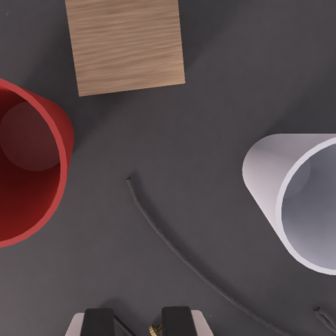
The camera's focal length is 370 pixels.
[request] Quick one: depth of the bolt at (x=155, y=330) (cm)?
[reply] Around 31 centimetres.
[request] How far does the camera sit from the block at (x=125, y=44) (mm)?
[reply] Around 208 millimetres.
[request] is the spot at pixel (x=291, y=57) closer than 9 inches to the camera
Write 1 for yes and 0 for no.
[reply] 0
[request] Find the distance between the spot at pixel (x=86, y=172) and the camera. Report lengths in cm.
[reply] Around 28 centimetres.
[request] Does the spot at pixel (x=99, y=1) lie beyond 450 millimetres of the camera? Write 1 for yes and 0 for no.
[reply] 0
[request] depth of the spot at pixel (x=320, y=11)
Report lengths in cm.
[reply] Around 27 centimetres.
